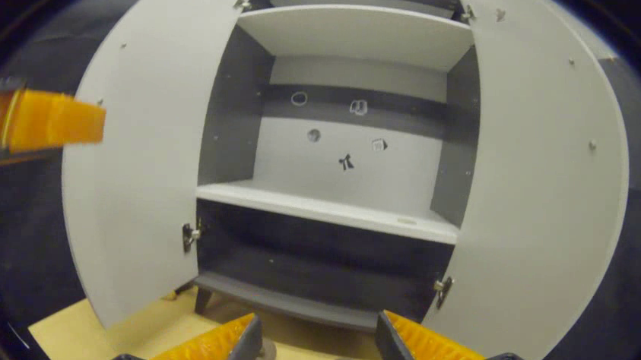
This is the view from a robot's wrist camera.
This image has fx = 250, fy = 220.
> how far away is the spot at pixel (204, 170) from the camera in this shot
Maybe 0.451 meters.
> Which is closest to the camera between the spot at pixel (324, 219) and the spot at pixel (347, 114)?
Closer: the spot at pixel (324, 219)
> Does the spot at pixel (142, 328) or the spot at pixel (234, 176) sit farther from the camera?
I'd go with the spot at pixel (234, 176).
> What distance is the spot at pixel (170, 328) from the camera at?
It's 0.340 meters away.
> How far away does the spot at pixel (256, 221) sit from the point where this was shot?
Somewhere near 0.630 meters.
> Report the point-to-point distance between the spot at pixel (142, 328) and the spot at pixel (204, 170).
Approximately 0.411 meters.
